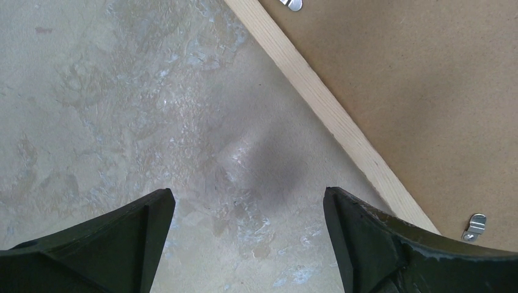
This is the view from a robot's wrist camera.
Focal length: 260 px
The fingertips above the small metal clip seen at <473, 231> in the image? Yes
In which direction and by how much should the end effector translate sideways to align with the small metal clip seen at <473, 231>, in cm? Right by 15 centimetres
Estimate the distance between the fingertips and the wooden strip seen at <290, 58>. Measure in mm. 82 millimetres
